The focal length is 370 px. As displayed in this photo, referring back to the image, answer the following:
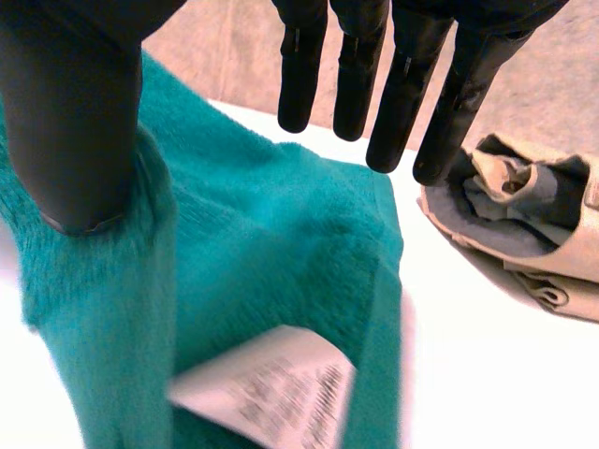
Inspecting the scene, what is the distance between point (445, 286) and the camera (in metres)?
0.209

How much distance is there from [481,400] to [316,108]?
0.573 meters

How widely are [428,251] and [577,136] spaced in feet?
1.663

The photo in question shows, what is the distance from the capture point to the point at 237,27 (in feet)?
2.051

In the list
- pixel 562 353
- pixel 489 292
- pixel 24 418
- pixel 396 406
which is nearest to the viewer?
pixel 24 418

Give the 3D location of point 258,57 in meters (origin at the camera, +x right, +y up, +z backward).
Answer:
(-0.065, 0.284, -0.636)

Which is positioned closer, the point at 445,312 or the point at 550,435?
the point at 550,435

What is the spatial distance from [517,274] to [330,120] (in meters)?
0.473

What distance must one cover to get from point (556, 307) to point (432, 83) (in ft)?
1.575

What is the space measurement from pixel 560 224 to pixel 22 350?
0.905ft

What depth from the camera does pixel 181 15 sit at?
63.5cm

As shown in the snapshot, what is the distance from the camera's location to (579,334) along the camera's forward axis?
0.627 feet

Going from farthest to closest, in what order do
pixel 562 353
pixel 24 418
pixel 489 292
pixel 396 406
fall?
pixel 489 292 > pixel 562 353 > pixel 396 406 > pixel 24 418

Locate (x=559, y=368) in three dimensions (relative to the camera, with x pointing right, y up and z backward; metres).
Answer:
(0.119, -0.066, -0.165)

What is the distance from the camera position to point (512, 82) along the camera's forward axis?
22.39 inches

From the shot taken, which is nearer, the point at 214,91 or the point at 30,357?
the point at 30,357

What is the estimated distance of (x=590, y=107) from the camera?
0.558 meters

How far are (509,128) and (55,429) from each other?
26.58 inches

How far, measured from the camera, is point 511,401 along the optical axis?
141 mm

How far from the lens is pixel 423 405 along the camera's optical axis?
131 mm

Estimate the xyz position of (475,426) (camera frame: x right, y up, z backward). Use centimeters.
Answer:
(6.3, -7.2, -12.8)

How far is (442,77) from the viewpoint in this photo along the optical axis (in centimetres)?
58.5

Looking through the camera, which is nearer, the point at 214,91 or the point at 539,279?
the point at 539,279
